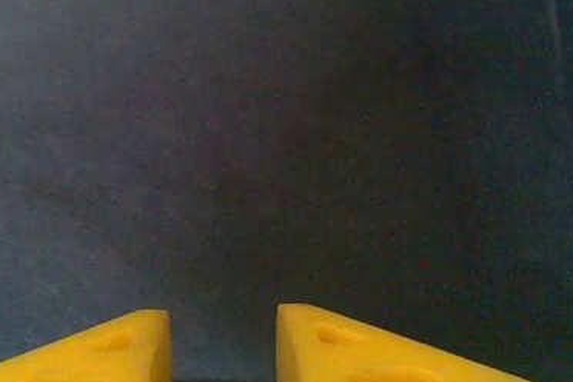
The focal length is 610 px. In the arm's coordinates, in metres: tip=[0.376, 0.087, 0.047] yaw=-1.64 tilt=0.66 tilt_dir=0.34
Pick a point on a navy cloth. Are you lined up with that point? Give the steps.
Navy cloth: pixel (313, 77)
Going straight down, the gripper lands at: (269, 303)
Offset right in the picture ≈ 0.011 m
Offset up in the picture ≈ 0.046 m
Picture right, in the arm's axes = (cos(yaw), sin(yaw)) = (cos(-1.64), sin(-1.64)) = (-0.069, -0.998)
Picture up, in the arm's axes = (-sin(yaw), cos(yaw)) = (0.998, -0.069)
Move = offset right × picture right + offset up × picture up = 0.011 × (-0.069, -0.998) + 0.046 × (0.998, -0.069) = (0.045, -0.014) m
New position = tip + move = (0.376, 0.087) + (0.045, -0.014) = (0.421, 0.073) m
Length of the move = √(0.045² + (-0.014)²) = 0.047 m
Lined up (within 0.02 m)? 0.047 ≥ 0.02, so no
